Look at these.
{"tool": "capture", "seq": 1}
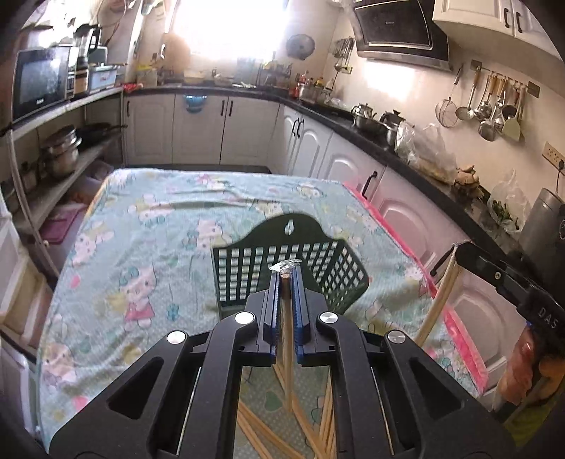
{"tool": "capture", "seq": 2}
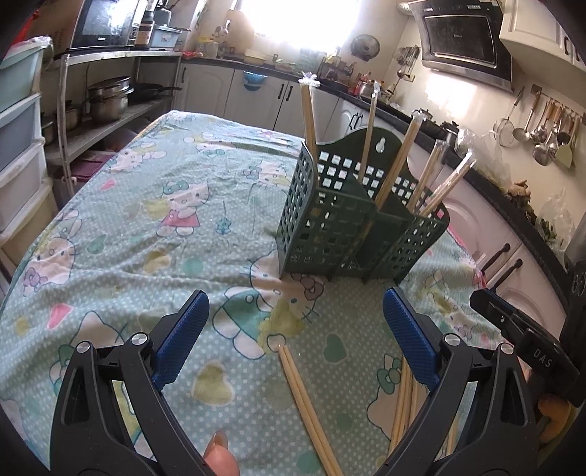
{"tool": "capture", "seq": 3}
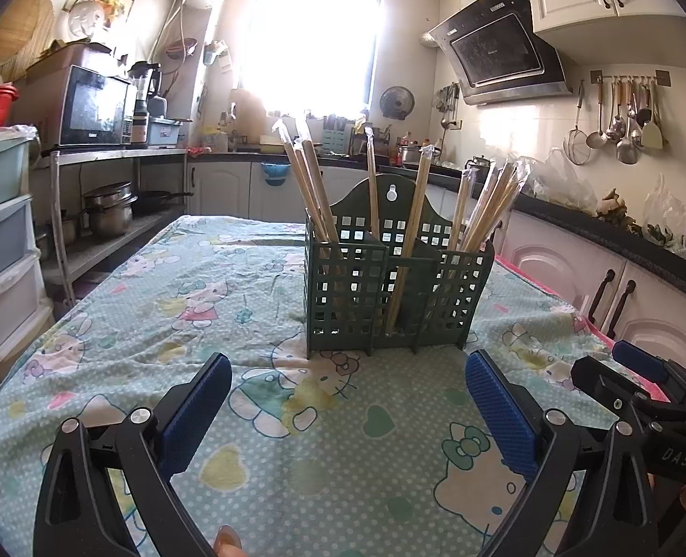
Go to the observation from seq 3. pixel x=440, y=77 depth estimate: 1920 mm
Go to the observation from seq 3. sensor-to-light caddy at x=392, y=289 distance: 266 mm
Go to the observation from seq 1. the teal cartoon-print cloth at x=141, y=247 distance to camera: 335 mm
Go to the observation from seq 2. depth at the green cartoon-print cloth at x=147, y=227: 218 mm
